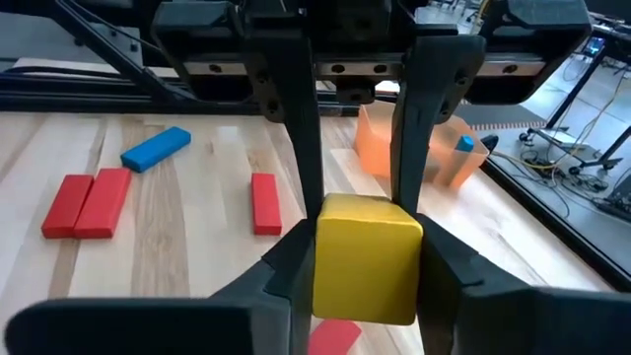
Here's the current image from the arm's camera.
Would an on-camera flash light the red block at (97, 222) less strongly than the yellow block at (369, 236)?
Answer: yes
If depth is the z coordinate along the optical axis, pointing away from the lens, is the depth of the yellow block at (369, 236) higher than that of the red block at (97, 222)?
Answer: no
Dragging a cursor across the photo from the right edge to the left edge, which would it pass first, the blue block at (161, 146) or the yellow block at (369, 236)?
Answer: the yellow block
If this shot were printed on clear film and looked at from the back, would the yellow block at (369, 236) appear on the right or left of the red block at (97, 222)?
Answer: left
